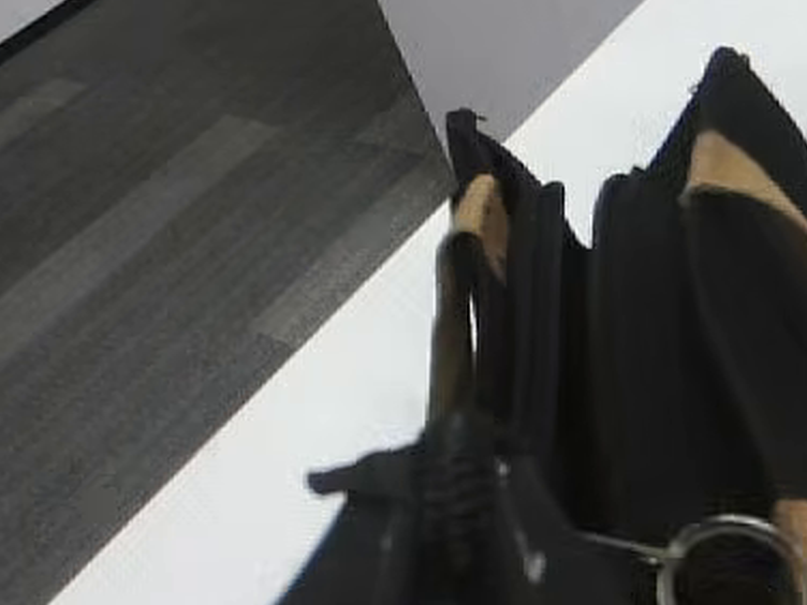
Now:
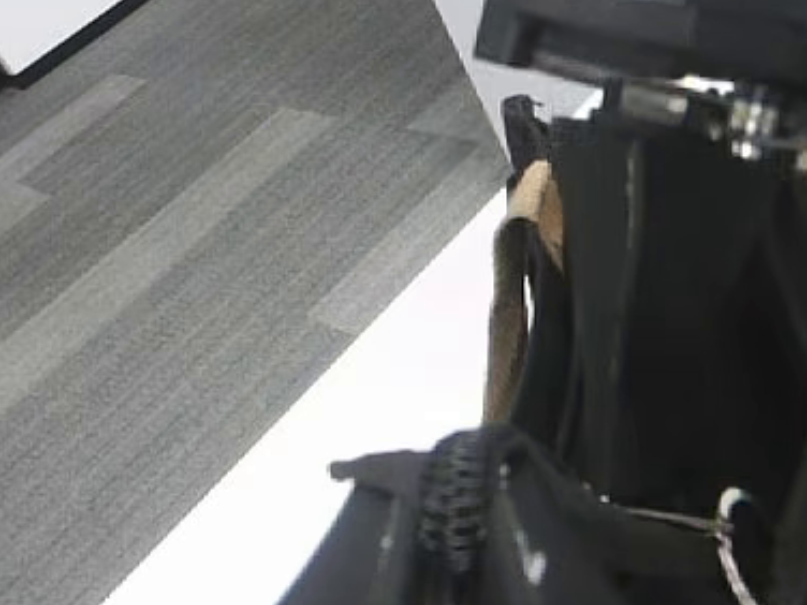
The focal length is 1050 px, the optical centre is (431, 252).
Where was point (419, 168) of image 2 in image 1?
[364, 179]
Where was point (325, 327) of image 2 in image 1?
[266, 338]
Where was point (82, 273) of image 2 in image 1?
[17, 281]
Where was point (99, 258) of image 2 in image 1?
[35, 266]
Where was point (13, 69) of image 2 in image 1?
out of view
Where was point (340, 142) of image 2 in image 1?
[284, 152]
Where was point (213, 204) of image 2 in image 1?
[154, 213]
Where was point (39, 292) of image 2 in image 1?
out of view
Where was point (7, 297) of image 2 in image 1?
out of view
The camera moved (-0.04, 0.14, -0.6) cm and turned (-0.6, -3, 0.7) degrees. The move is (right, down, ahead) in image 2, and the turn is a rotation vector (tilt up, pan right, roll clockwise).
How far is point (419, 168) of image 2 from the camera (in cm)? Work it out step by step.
Match in image 1: (364, 179)
Lens distortion: small
With the camera's turn undone = (364, 179) rotated by (0.6, 3, -0.7) degrees = (418, 169)
Disparity in x = 418 - 419 = -1 px, too small to triangulate
Estimated depth ~ 192.4 cm
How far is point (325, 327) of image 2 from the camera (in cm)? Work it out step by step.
Match in image 1: (266, 338)
Lens distortion: small
With the camera's turn undone = (266, 338) rotated by (0.6, 3, -0.7) degrees = (323, 328)
Disparity in x = 323 - 325 = -2 px, too small to triangulate
Estimated depth ~ 168.4 cm
